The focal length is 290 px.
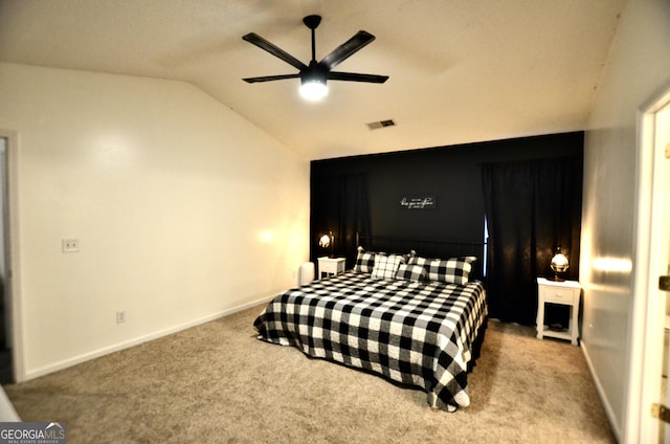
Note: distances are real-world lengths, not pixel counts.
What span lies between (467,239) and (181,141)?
3.79 metres

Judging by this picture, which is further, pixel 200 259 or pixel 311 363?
pixel 200 259

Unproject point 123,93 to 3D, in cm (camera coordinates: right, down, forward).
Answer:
(-208, -126, 282)

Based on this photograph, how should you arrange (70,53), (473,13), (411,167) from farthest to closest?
(411,167), (70,53), (473,13)

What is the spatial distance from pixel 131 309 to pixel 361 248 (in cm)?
293

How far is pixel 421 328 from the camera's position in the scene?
2.21 m

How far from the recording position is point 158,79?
3068mm

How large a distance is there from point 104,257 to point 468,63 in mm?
3721

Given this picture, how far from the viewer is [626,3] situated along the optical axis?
1.72 m

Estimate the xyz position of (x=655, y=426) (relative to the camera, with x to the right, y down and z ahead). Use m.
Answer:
(1.72, 1.10, 1.54)

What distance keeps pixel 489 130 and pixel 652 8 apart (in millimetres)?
2041

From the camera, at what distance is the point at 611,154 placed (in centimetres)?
211

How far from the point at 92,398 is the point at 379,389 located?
6.95ft

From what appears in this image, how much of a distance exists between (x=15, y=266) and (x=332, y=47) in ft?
10.1

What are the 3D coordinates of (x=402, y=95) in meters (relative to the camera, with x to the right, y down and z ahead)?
(0.70, -1.30, 2.96)

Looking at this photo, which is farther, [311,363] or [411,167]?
[411,167]

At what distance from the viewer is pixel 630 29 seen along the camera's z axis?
1691mm

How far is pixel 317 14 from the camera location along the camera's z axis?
2064 millimetres

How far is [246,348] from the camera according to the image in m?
2.89

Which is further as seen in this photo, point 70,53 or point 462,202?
point 462,202

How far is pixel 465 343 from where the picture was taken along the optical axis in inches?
89.8

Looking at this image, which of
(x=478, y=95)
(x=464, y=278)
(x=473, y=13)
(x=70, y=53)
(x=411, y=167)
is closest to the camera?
(x=473, y=13)

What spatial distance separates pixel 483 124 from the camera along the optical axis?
332cm
